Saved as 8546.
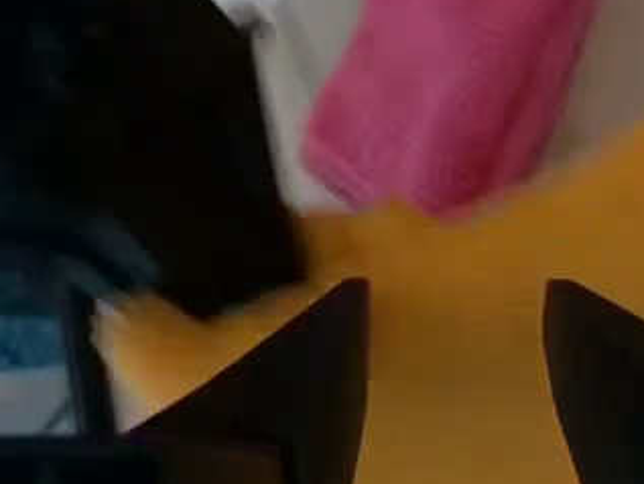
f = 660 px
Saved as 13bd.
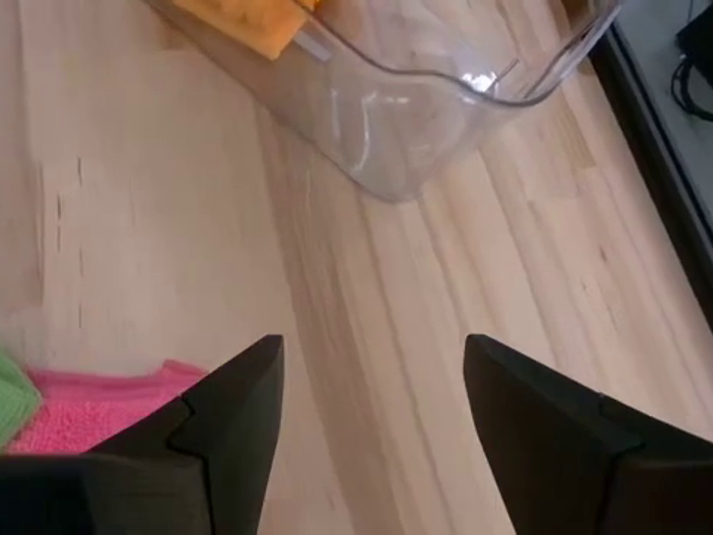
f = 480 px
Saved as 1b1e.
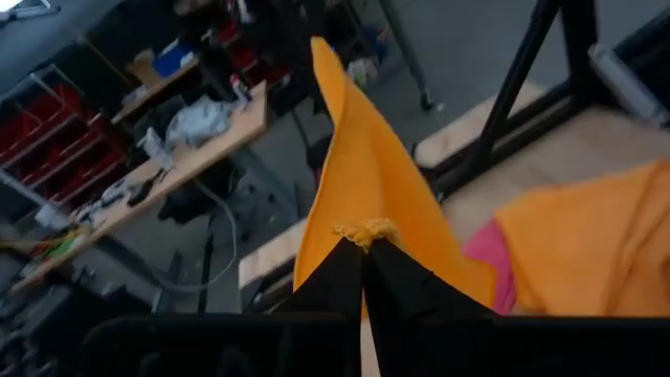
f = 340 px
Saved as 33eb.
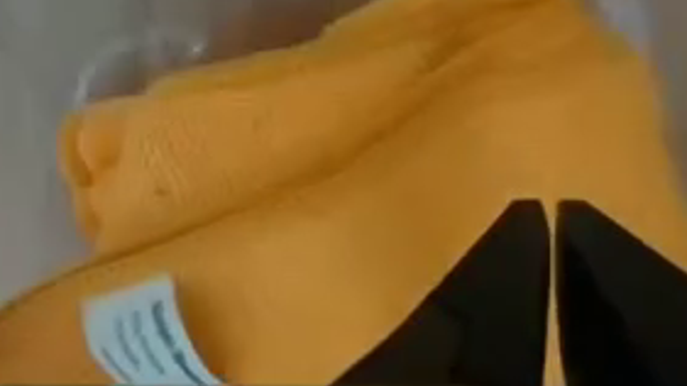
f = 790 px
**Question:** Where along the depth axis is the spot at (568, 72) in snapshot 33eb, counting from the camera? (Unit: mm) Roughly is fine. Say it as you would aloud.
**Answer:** one hundred forty millimetres

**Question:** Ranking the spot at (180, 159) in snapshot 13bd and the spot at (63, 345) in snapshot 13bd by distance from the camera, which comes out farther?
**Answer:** the spot at (180, 159) in snapshot 13bd

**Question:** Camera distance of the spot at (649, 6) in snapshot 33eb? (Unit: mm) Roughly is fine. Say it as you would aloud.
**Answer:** one hundred sixty-six millimetres

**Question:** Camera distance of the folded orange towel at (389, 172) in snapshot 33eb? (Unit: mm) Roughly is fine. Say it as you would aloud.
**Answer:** one hundred forty-nine millimetres

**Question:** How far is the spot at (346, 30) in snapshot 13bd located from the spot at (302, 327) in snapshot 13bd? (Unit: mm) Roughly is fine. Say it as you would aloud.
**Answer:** two hundred one millimetres

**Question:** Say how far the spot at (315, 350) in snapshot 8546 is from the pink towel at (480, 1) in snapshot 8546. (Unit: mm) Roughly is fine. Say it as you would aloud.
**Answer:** one hundred twenty-nine millimetres

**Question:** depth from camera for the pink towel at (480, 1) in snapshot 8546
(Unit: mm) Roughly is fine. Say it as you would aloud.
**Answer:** one hundred seventy-two millimetres

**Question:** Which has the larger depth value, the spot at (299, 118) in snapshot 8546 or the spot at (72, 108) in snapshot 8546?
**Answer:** the spot at (299, 118) in snapshot 8546

